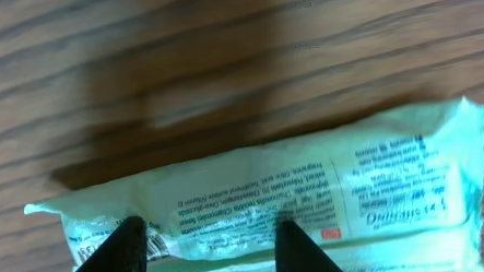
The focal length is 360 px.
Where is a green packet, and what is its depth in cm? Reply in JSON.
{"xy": [374, 180], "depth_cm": 9.4}
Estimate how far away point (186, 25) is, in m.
0.10
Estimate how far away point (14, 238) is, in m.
0.12
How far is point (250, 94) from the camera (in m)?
0.11
